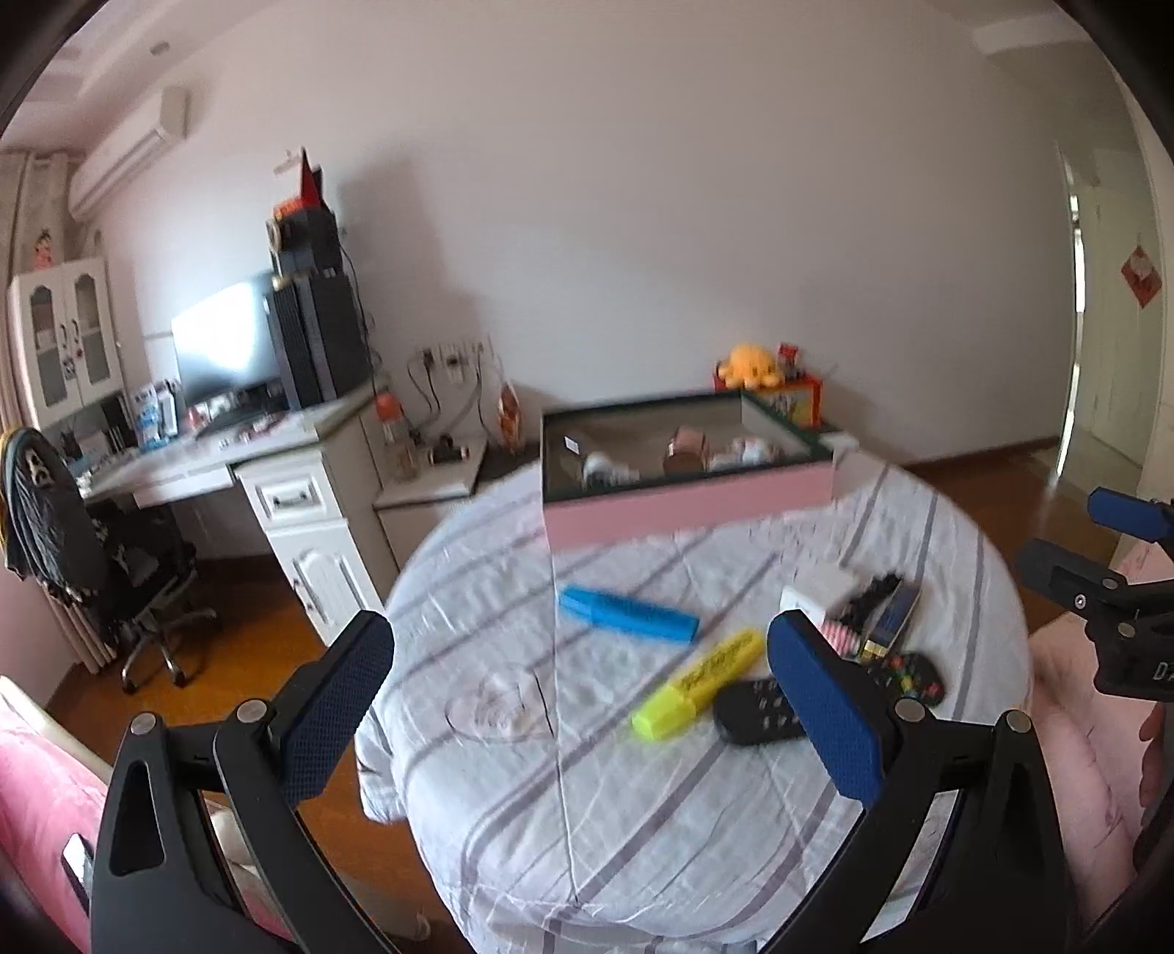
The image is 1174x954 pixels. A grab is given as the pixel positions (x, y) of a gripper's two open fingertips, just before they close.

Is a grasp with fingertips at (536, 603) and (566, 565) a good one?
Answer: No

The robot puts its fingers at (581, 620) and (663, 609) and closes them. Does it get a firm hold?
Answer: No

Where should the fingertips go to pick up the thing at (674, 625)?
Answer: [[612, 637], [638, 597]]

